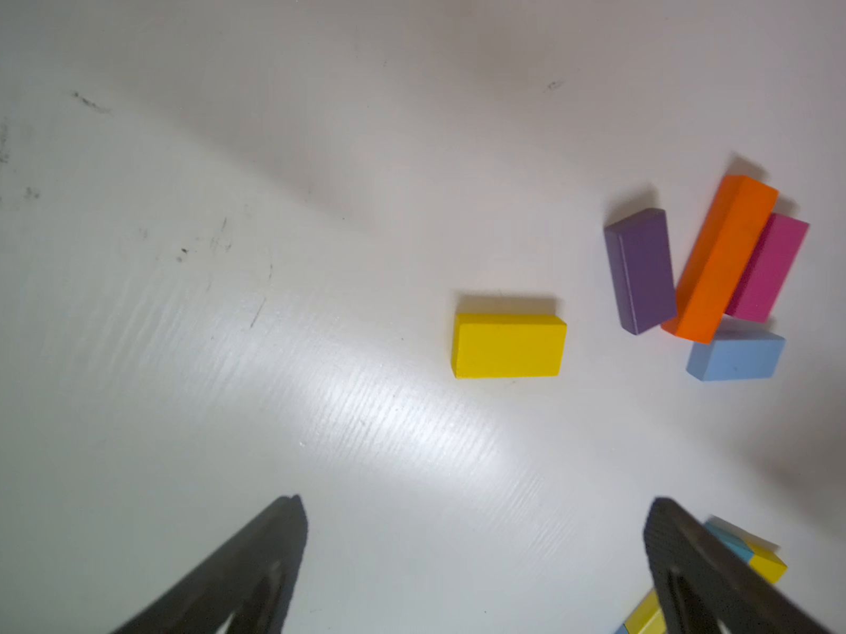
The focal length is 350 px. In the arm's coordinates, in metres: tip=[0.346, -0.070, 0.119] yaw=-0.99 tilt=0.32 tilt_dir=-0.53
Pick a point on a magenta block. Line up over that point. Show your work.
Magenta block: pixel (768, 269)
Going straight down, the gripper lands at: (420, 352)
Error right in the picture ~ 0.204 m
Error up in the picture ~ 0.035 m
Picture right, in the arm's axes = (cos(yaw), sin(yaw)) = (cos(-0.99), sin(-0.99)) = (0.549, -0.836)
Picture up, in the arm's axes = (-sin(yaw), cos(yaw)) = (0.836, 0.549)
Move = error right * picture right + error up * picture up = 0.204 * (0.549, -0.836) + 0.035 * (0.836, 0.549) = (0.141, -0.151) m
Target = tip + move = (0.346, -0.070) + (0.141, -0.151) = (0.487, -0.221) m
Length of the move = sqrt(0.141**2 + (-0.151)**2) = 0.207 m
Already lined up (within 0.02 m)? 0.207 >= 0.02, so no
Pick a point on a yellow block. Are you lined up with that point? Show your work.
Yellow block: pixel (503, 346)
Going straight down, the gripper lands at: (420, 352)
Error right in the picture ~ 0.040 m
Error up in the picture ~ 0.005 m
Picture right, in the arm's axes = (cos(yaw), sin(yaw)) = (cos(-0.99), sin(-0.99)) = (0.549, -0.836)
Picture up, in the arm's axes = (-sin(yaw), cos(yaw)) = (0.836, 0.549)
Move = error right * picture right + error up * picture up = 0.040 * (0.549, -0.836) + 0.005 * (0.836, 0.549) = (0.026, -0.031) m
Target = tip + move = (0.346, -0.070) + (0.026, -0.031) = (0.372, -0.101) m
Length of the move = sqrt(0.026**2 + (-0.031)**2) = 0.040 m
Lined up (within 0.02 m)? 0.040 >= 0.02, so no
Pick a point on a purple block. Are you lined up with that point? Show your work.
Purple block: pixel (637, 236)
Going straight down, the gripper lands at: (420, 352)
Error right in the picture ~ 0.112 m
Error up in the picture ~ 0.056 m
Picture right, in the arm's axes = (cos(yaw), sin(yaw)) = (cos(-0.99), sin(-0.99)) = (0.549, -0.836)
Picture up, in the arm's axes = (-sin(yaw), cos(yaw)) = (0.836, 0.549)
Move = error right * picture right + error up * picture up = 0.112 * (0.549, -0.836) + 0.056 * (0.836, 0.549) = (0.108, -0.063) m
Target = tip + move = (0.346, -0.070) + (0.108, -0.063) = (0.454, -0.133) m
Length of the move = sqrt(0.108**2 + (-0.063)**2) = 0.125 m
Lined up (within 0.02 m)? 0.125 >= 0.02, so no
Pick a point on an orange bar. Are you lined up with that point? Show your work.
Orange bar: pixel (743, 203)
Going straight down, the gripper lands at: (420, 352)
Error right in the picture ~ 0.175 m
Error up in the picture ~ 0.070 m
Picture right, in the arm's axes = (cos(yaw), sin(yaw)) = (cos(-0.99), sin(-0.99)) = (0.549, -0.836)
Picture up, in the arm's axes = (-sin(yaw), cos(yaw)) = (0.836, 0.549)
Move = error right * picture right + error up * picture up = 0.175 * (0.549, -0.836) + 0.070 * (0.836, 0.549) = (0.155, -0.108) m
Target = tip + move = (0.346, -0.070) + (0.155, -0.108) = (0.501, -0.178) m
Length of the move = sqrt(0.155**2 + (-0.108)**2) = 0.189 m
Lined up (within 0.02 m)? 0.189 >= 0.02, so no
